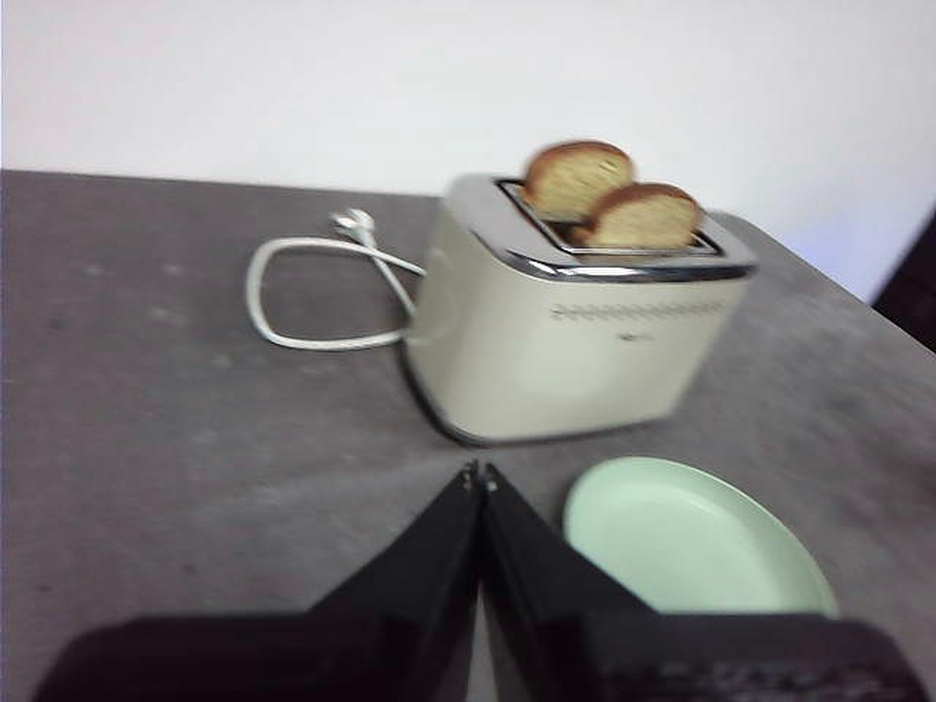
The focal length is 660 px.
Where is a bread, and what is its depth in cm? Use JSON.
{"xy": [639, 218], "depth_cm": 46.8}
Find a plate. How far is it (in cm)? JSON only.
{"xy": [688, 543], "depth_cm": 50.8}
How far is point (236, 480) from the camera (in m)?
0.455
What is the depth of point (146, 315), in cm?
57.0
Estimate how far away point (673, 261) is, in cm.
48.4
